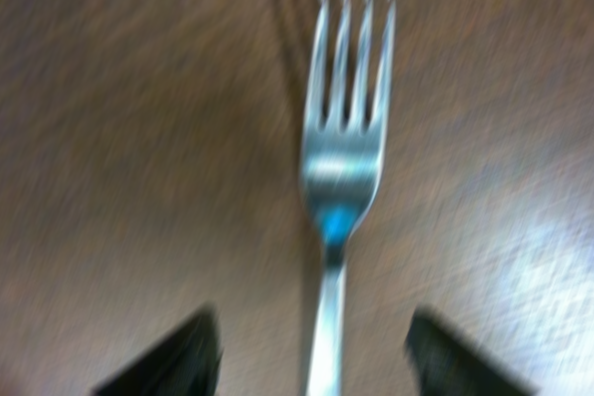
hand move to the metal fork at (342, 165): 0.01 metres right; 0.03 metres up; 0.04 metres forward
